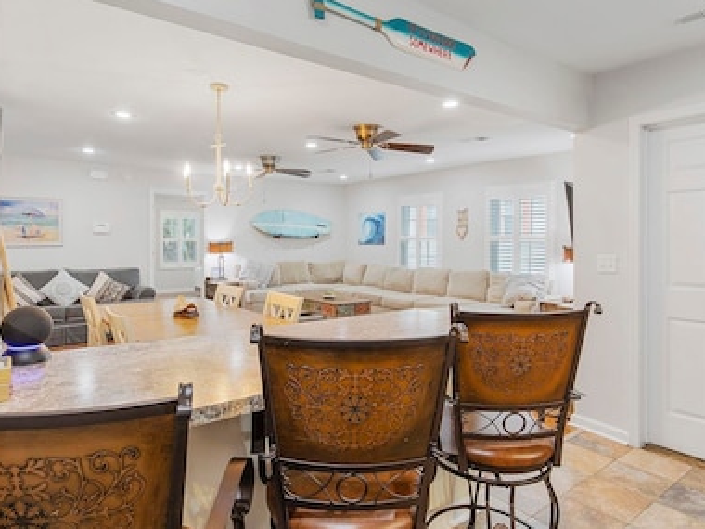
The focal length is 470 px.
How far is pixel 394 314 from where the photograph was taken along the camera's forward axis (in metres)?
2.52

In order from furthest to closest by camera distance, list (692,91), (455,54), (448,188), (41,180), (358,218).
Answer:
(358,218)
(448,188)
(41,180)
(692,91)
(455,54)

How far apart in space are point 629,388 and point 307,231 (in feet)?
21.6

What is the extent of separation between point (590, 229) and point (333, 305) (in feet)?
11.2

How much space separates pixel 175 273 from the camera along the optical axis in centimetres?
769

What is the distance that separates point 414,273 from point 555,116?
470 cm

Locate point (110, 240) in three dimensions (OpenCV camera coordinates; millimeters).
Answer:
(-3679, -382, 6951)

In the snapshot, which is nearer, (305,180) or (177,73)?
(177,73)

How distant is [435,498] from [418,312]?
0.89 metres

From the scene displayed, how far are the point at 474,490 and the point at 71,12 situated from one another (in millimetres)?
3039

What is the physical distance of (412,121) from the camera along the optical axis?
450cm

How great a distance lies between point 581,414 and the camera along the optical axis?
11.3ft

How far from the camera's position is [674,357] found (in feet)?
10.2

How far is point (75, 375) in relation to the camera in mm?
1329

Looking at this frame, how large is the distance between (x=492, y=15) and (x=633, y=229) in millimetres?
1656

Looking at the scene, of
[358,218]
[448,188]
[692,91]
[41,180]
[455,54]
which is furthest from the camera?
[358,218]

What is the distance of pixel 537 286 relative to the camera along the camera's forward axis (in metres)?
6.07

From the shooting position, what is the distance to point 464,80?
2.46 meters

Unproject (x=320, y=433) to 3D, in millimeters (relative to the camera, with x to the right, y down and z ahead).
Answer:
(-77, 381, 1089)

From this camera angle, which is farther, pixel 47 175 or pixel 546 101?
pixel 47 175

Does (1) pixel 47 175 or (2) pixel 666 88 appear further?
(1) pixel 47 175

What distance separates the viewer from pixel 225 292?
167 inches

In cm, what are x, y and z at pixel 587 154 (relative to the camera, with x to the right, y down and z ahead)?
(163, -78, 336)
